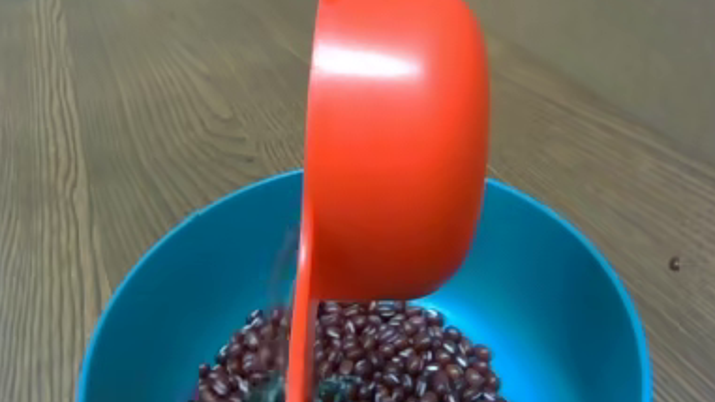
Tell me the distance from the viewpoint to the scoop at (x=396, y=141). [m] 0.088 m
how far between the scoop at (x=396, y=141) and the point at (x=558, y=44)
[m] 0.451 m
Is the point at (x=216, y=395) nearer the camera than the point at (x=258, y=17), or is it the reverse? the point at (x=216, y=395)
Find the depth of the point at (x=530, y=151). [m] 0.424 m
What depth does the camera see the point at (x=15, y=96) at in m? 0.556 m
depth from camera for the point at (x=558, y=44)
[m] 0.496 m
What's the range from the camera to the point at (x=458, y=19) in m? 0.097 m
